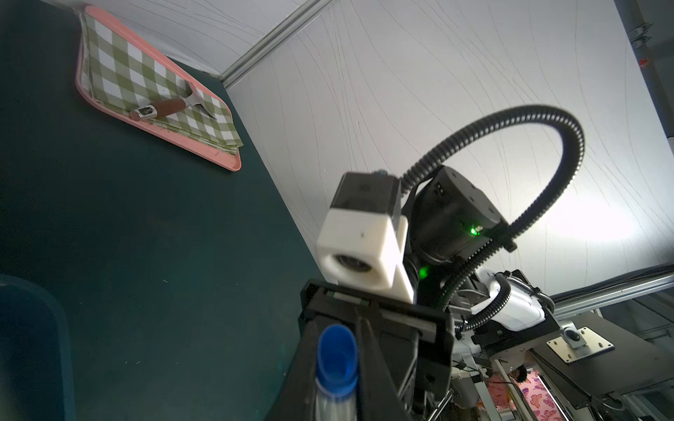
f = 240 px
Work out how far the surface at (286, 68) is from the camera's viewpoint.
around 27 in
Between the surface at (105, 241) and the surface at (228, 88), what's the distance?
around 23 in
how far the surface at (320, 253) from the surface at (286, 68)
around 29 in
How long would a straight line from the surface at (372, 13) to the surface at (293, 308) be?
around 29 in
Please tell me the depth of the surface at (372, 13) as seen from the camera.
around 25 in
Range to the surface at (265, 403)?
around 15 in
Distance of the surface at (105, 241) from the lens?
around 11 in
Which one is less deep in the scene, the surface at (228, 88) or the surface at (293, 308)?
the surface at (293, 308)
